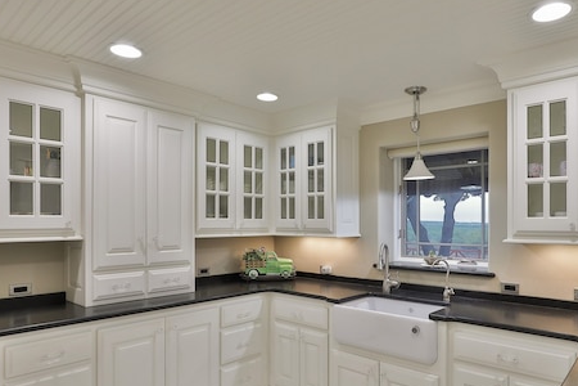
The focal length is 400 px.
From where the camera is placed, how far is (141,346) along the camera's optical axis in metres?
2.68

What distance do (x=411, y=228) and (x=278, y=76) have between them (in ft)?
5.61

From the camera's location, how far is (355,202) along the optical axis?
3.54m

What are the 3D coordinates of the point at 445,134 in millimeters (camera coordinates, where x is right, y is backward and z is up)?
(1218, -3037, 454)

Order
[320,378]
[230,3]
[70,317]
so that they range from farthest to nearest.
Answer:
[320,378]
[70,317]
[230,3]

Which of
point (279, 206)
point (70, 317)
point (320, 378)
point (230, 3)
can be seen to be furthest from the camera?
point (279, 206)

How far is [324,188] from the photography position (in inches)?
137

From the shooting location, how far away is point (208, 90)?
331 cm

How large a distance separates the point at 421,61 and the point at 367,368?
2.01 meters

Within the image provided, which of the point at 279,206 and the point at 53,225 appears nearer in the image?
the point at 53,225

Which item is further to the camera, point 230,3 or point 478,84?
point 478,84

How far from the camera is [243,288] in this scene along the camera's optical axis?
339 centimetres

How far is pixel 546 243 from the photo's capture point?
89.1 inches

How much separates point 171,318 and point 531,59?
2.81 meters

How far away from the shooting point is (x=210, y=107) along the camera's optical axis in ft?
11.4

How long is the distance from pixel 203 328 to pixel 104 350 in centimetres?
66

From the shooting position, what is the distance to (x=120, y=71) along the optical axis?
9.54ft

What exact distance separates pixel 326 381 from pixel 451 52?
237 centimetres

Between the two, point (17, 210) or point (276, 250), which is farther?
point (276, 250)

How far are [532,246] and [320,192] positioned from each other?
67.4 inches

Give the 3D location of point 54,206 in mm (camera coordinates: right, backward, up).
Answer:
(-1421, -2681, -91)

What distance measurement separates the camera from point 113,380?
2549 mm

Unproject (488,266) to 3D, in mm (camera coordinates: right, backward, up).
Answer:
(1437, -2721, -529)
